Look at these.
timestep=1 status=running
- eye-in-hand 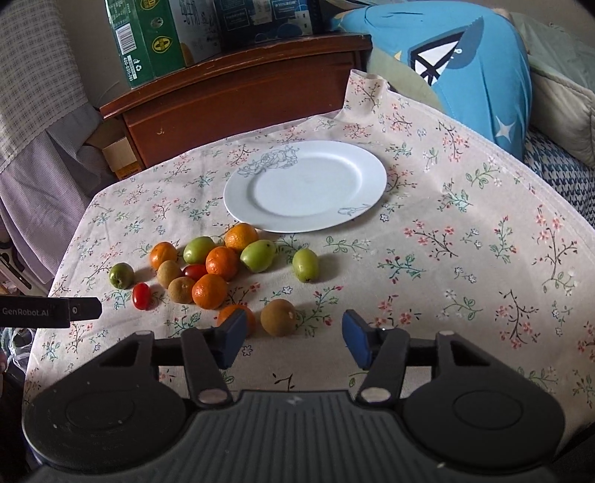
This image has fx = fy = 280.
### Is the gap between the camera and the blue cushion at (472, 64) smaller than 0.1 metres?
No.

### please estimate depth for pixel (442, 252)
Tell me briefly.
It's about 0.237 metres away.

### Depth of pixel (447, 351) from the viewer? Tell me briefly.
0.071 metres.

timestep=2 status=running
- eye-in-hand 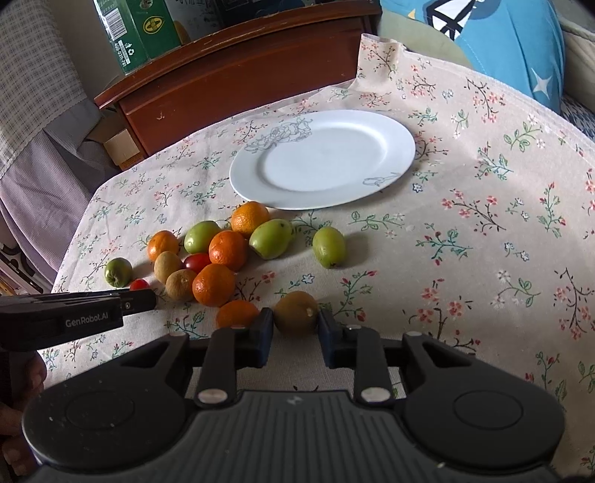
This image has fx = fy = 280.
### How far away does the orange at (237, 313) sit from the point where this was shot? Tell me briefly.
Close to 0.150 metres.

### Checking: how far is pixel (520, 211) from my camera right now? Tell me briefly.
Depth: 0.178 metres.

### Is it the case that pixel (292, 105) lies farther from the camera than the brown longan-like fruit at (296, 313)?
Yes.

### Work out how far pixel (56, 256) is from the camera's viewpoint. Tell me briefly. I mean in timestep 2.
It's roughly 0.515 metres from the lens.

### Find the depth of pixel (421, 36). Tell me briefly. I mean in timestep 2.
About 0.241 metres.

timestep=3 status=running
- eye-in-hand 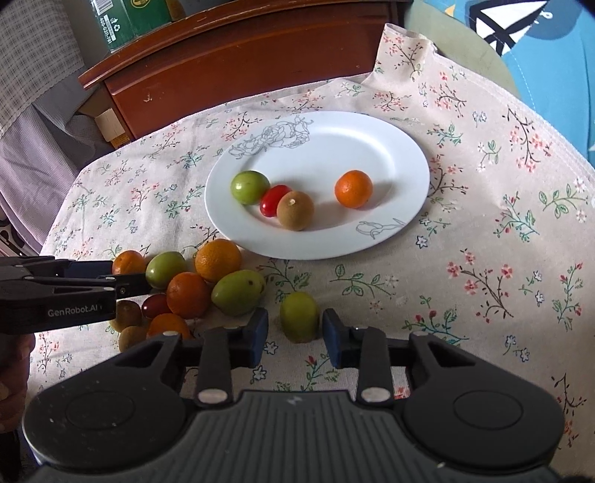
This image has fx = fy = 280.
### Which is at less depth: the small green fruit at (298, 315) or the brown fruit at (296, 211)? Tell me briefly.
The small green fruit is closest.

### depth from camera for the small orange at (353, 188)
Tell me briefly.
The camera is 0.196 metres from the small orange at (353, 188).

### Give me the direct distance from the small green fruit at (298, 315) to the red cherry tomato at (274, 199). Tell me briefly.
Estimated: 0.098 metres.

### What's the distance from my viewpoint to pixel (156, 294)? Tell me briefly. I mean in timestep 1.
Around 0.264 metres.

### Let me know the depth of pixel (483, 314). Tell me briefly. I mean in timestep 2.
Estimated at 0.140 metres.

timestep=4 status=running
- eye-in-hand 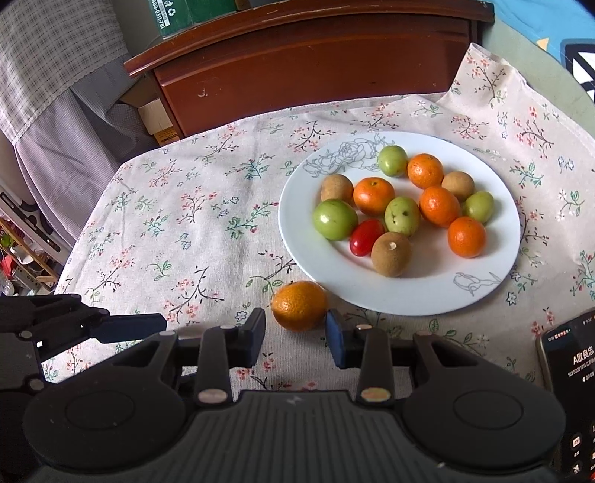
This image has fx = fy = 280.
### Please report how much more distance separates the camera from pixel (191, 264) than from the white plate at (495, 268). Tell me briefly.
by 0.079 metres

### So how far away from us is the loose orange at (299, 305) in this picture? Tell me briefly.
It's roughly 0.157 metres from the lens.

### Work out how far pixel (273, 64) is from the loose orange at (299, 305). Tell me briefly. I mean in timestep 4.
roughly 0.299 metres

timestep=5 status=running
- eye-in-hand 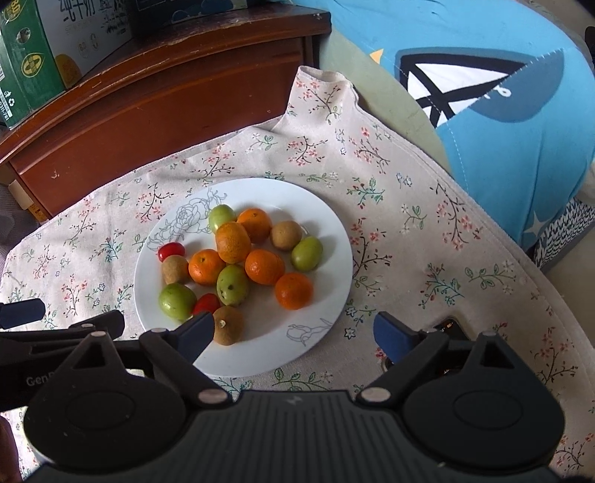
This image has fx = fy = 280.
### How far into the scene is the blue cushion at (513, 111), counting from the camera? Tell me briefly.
It's roughly 0.105 metres from the lens.

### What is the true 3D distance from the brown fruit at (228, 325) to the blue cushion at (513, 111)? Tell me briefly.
0.235 metres

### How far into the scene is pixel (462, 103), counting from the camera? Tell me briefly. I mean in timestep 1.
Roughly 0.217 metres.

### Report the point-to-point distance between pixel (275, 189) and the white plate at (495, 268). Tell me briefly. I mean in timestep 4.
About 0.207 metres apart.

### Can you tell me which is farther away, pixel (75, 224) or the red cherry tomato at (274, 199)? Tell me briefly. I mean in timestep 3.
Pixel (75, 224), it's more distant.

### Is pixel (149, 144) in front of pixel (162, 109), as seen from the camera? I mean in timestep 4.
No.

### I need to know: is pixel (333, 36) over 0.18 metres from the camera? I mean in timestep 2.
Yes.

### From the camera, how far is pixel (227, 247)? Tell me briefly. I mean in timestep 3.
Looks like 0.187 metres.

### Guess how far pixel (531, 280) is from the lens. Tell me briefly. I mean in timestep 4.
0.144 metres or so.

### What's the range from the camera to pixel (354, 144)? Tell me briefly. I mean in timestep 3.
I'd estimate 0.262 metres.

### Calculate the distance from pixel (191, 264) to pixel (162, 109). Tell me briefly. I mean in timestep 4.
It comes to 0.409 metres.

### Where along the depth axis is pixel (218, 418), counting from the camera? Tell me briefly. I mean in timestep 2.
It's roughly 0.049 metres from the lens.

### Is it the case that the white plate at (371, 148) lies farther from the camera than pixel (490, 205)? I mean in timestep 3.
Yes.

